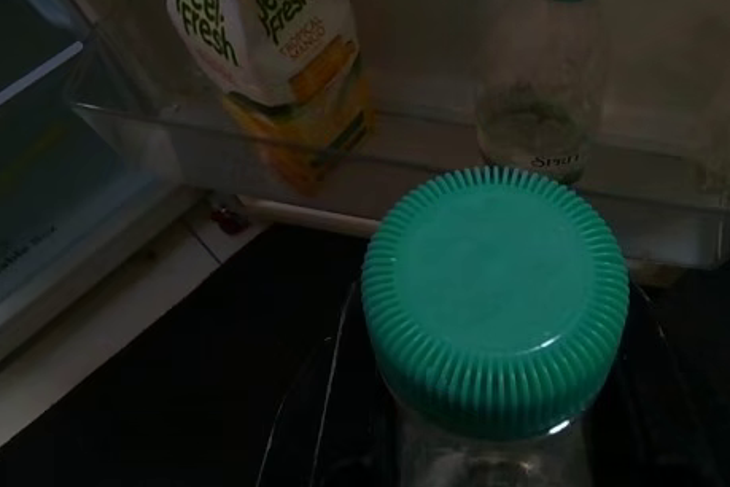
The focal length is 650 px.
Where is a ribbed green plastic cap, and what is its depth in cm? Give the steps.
Location: (495, 274)
Endpoints: (495, 167), (495, 438)
Apparent size = 438 - 167 = 271 px
Physical size ≈ 3.1 cm
Depth = focal length * physical size / apparent size = 650 * 3.1 / 271 = 7.4 cm
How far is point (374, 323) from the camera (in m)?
0.07
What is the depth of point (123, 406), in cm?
38.7
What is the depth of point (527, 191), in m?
0.08
